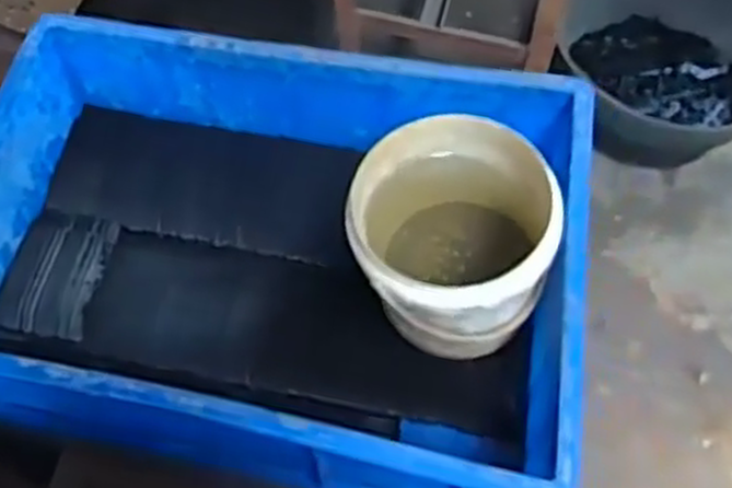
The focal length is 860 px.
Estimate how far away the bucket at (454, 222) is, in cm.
69.5
